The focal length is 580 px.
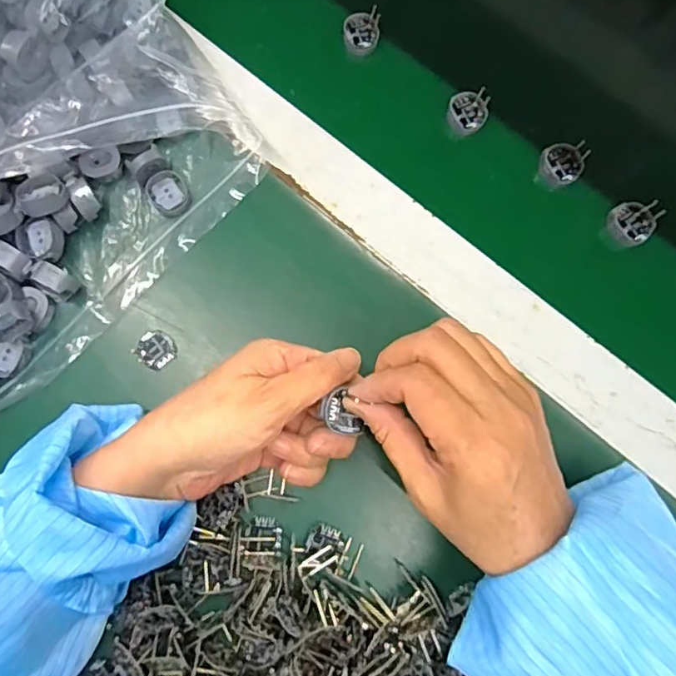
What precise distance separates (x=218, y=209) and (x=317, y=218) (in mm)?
68

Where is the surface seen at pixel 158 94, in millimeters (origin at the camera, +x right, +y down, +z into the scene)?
(-124, -168, 380)

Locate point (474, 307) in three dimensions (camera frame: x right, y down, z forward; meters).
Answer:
(0.090, -0.022, 0.390)

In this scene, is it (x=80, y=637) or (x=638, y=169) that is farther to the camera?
(x=638, y=169)

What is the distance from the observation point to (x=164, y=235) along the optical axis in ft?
1.26

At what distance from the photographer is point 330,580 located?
0.35 m

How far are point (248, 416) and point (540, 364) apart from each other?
199 millimetres

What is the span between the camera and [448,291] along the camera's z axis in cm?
39.1

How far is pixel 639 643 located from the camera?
0.858 ft

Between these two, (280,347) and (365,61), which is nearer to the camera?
(280,347)

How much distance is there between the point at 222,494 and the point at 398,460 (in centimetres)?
11.8

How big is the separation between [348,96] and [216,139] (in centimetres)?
10.9

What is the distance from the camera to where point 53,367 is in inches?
14.45

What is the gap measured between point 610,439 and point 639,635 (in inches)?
5.32

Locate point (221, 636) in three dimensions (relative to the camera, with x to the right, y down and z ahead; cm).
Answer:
(-6.7, 16.8, 35.3)

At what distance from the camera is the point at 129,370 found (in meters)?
0.37

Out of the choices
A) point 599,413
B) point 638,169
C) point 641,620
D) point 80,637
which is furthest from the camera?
point 638,169

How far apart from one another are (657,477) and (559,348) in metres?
0.09

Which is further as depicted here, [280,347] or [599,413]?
[599,413]

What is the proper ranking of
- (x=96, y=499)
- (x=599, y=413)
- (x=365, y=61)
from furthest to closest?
(x=365, y=61) → (x=599, y=413) → (x=96, y=499)

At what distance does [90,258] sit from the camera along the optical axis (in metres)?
0.38

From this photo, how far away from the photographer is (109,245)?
38.3 centimetres

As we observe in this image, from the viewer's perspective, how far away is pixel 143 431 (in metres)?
0.30
